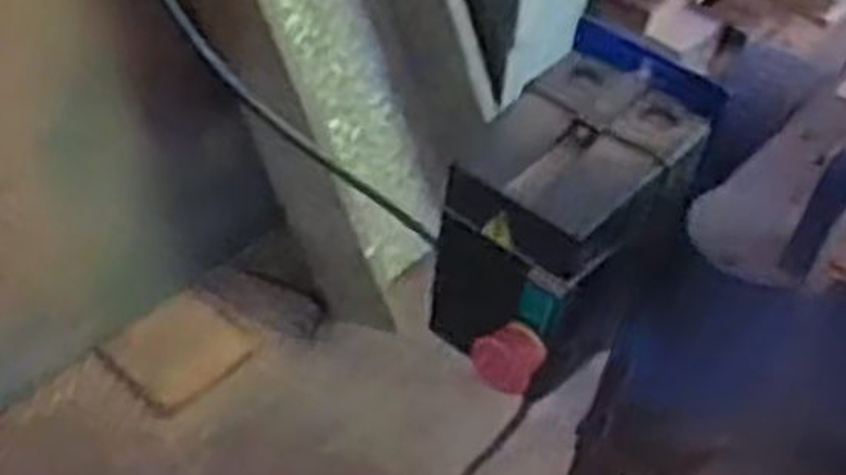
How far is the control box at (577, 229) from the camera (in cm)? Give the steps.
Edge pixels: (674, 62), (477, 378)
Actual size ≈ 22.1 cm
Apparent size = √((674 - 477)² + (378 - 62)²) = 372 px
Focal length ≈ 1150 px
Distance = focal length · actual size / apparent size = 1150 · 22.1 / 372 = 68.3 cm
